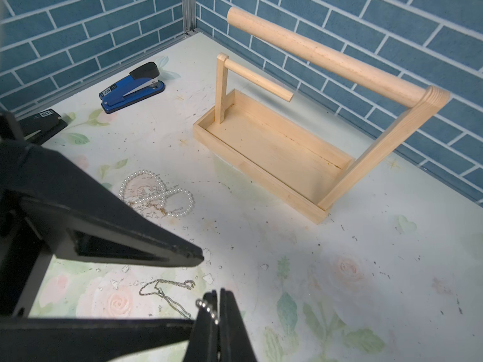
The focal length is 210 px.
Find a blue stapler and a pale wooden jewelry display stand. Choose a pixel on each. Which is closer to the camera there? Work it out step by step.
Blue stapler: at (135, 88), depth ≈ 51.0 cm
Pale wooden jewelry display stand: at (304, 170), depth ≈ 46.0 cm
Depths: 46.0 < 51.0
Closer to the camera: pale wooden jewelry display stand
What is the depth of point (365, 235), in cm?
39.7
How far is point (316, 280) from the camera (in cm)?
35.3
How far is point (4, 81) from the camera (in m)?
0.48
